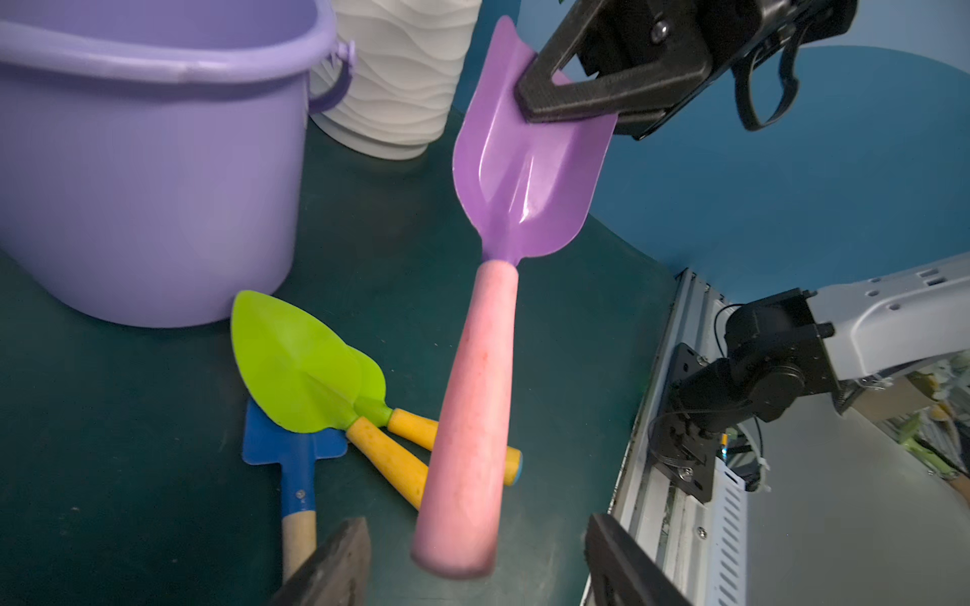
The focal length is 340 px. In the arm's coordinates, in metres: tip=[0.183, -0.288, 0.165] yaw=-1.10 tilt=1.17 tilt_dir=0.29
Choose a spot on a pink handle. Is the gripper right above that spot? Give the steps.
Pink handle: at (474, 420)
Spot straight below the gripper: (479, 514)
Error right in the image: about -0.007 m
Error up in the image: about 0.019 m
Image right, in the arm's axes = (cos(yaw), sin(yaw)) = (cos(-1.10), sin(-1.10)) = (0.454, -0.891)
Image up, in the arm's axes = (-sin(yaw), cos(yaw)) = (0.891, 0.454)
Move = error right * image right + error up * image up = -0.007 * (0.454, -0.891) + 0.019 * (0.891, 0.454) = (0.014, 0.015) m
Goal = tip + move = (0.183, -0.288) + (0.014, 0.015) = (0.197, -0.273) m
Length of the move = sqrt(0.014^2 + 0.015^2) = 0.021 m
Lined up (within 0.02 m)? 0.021 >= 0.02, so no
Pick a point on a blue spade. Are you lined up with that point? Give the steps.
Blue spade: at (285, 446)
Spot straight below the gripper: (479, 514)
Error right in the image: about -0.072 m
Error up in the image: about 0.055 m
Image right, in the arm's axes = (cos(yaw), sin(yaw)) = (cos(-1.10), sin(-1.10)) = (0.454, -0.891)
Image up, in the arm's axes = (-sin(yaw), cos(yaw)) = (0.891, 0.454)
Move = error right * image right + error up * image up = -0.072 * (0.454, -0.891) + 0.055 * (0.891, 0.454) = (0.016, 0.089) m
Goal = tip + move = (0.183, -0.288) + (0.016, 0.089) = (0.199, -0.199) m
Length of the move = sqrt(0.016^2 + 0.089^2) = 0.090 m
Lined up (within 0.02 m)? 0.090 >= 0.02, so no
